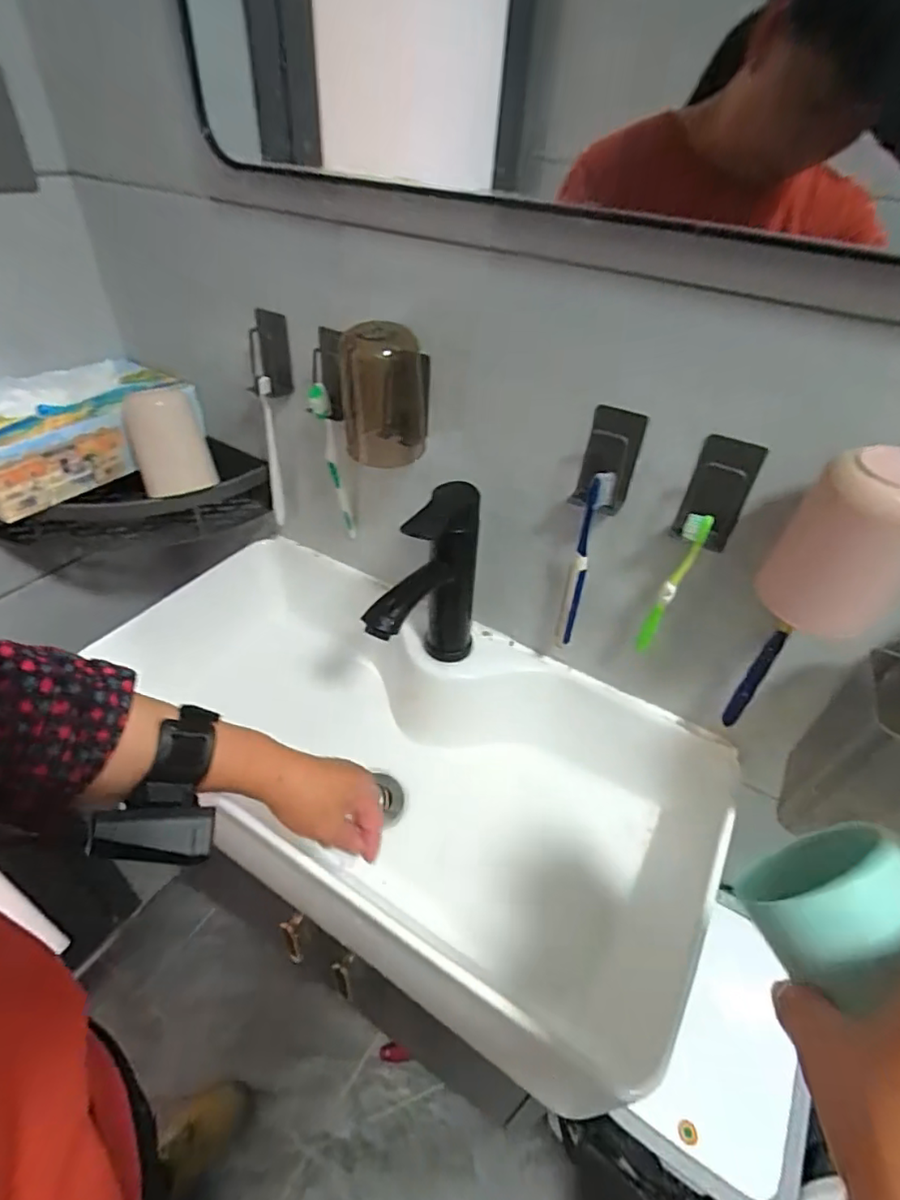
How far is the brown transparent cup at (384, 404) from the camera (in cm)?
48.8
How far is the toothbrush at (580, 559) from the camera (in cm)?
49.4
